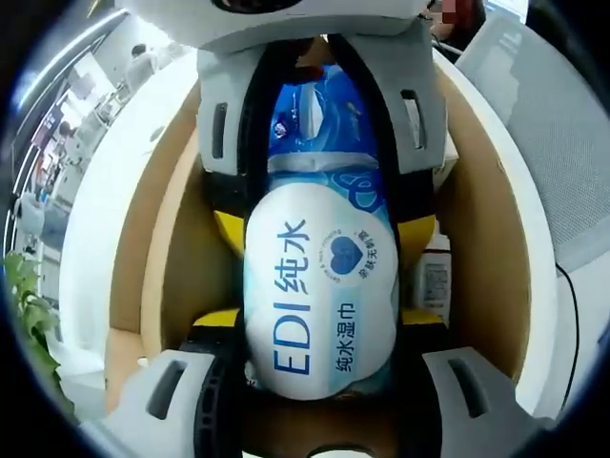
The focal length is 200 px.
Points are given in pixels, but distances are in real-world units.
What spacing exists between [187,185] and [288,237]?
55 mm

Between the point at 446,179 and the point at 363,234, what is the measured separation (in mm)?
89

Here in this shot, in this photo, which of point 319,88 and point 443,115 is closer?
point 443,115

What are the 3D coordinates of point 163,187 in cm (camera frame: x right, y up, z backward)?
(-17.9, 4.1, -18.9)

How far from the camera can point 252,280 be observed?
0.312 ft

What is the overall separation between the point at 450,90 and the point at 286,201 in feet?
0.455

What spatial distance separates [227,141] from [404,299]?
13.2 cm

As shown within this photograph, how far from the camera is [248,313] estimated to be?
91 mm

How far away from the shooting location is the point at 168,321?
61mm

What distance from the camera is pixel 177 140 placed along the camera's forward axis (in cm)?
20.7

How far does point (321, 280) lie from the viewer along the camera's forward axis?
0.280 ft

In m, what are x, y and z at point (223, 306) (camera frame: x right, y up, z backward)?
(-0.053, -0.050, -0.103)

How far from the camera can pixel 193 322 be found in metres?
0.075

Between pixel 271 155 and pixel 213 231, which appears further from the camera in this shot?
pixel 271 155

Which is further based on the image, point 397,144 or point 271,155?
point 271,155

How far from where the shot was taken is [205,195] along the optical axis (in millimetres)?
94

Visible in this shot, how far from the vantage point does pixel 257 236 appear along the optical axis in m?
0.098

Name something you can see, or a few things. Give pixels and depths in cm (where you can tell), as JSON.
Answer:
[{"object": "white tabletop", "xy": [91, 238]}, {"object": "open shoe box", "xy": [481, 249], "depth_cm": 8.1}]
